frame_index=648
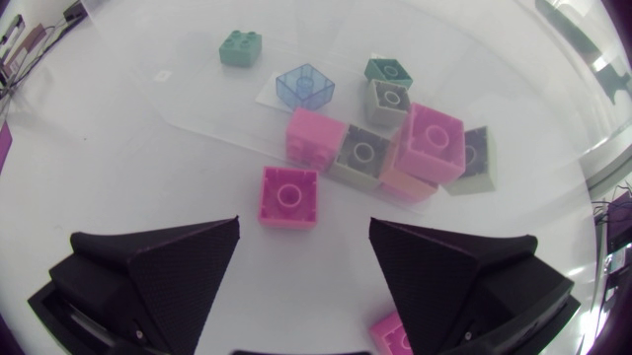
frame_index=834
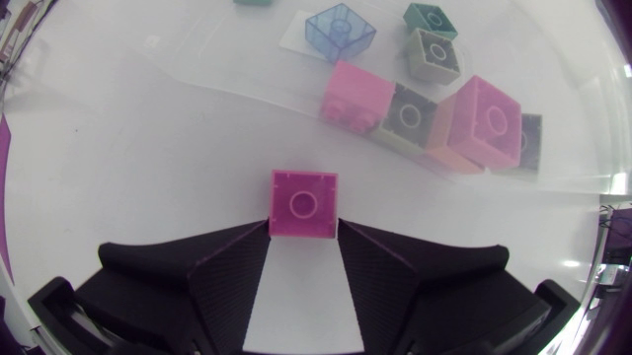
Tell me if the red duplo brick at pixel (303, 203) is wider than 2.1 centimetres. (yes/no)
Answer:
Yes.
